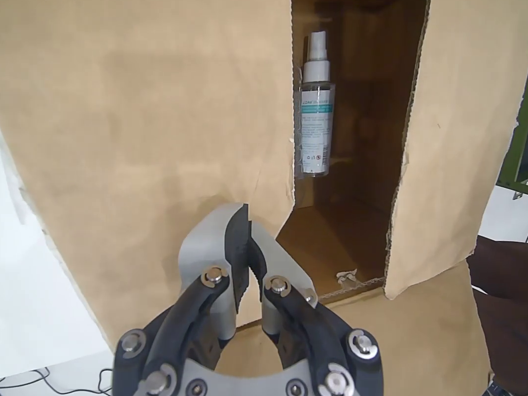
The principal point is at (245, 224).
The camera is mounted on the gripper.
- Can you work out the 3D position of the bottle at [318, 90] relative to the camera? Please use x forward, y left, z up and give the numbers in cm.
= (23.1, -6.9, 13.3)
